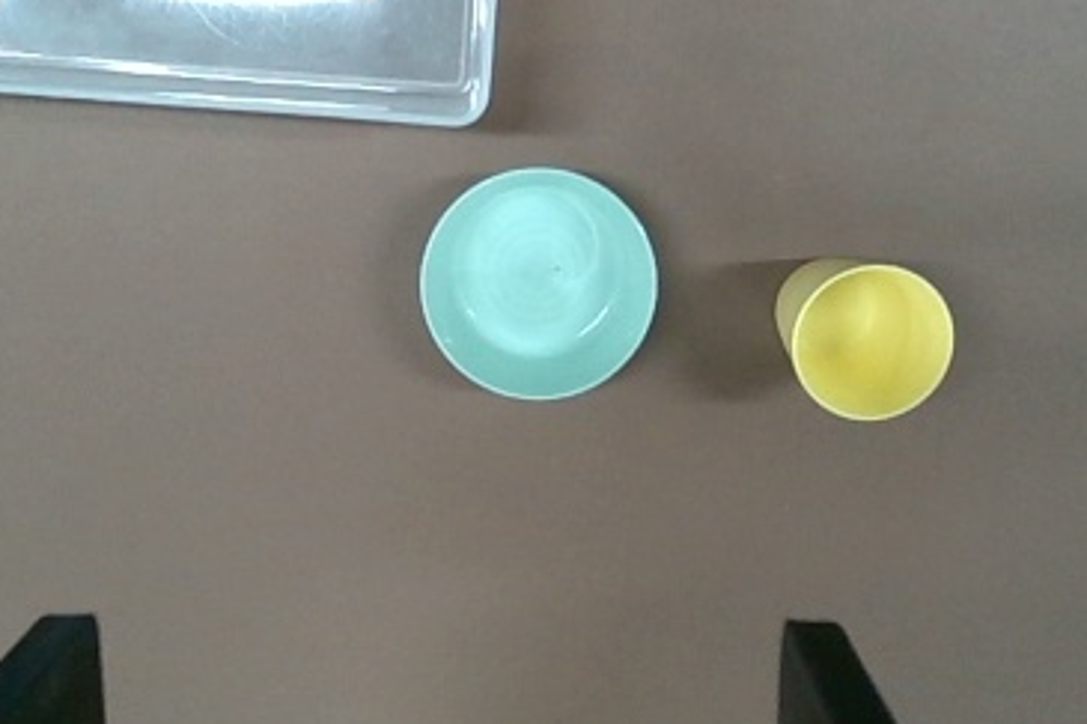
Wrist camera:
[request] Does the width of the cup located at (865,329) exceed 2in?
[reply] yes
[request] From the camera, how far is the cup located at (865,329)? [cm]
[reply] 57.5cm
